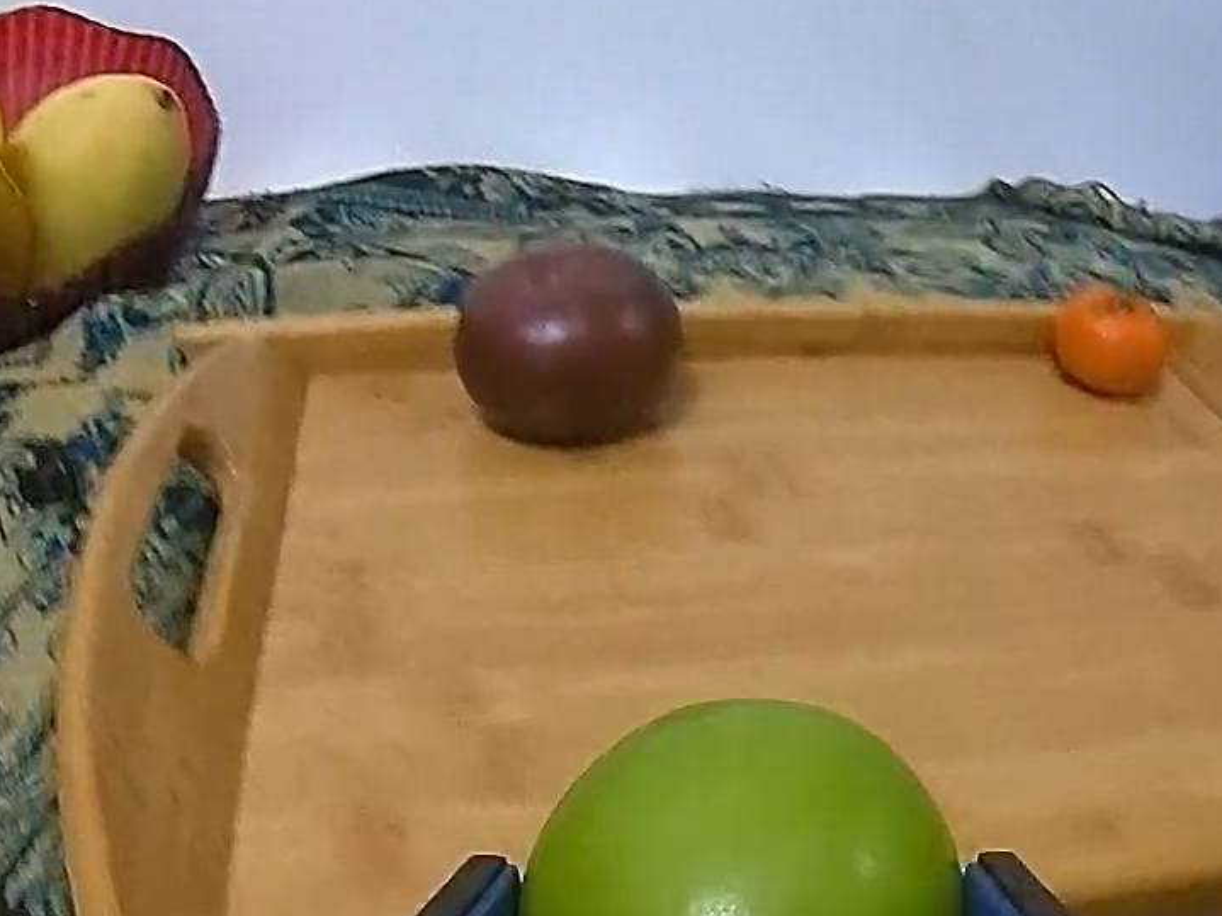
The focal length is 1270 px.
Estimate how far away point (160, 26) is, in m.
0.622
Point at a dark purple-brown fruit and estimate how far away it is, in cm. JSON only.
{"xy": [570, 345], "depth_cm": 33.7}
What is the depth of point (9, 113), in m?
0.522
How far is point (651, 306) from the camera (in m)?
0.351
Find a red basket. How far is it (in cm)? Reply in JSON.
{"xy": [104, 48], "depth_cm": 52.2}
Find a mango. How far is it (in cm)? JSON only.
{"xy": [111, 167], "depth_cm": 43.2}
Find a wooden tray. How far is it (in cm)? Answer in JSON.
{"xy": [927, 660], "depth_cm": 28.7}
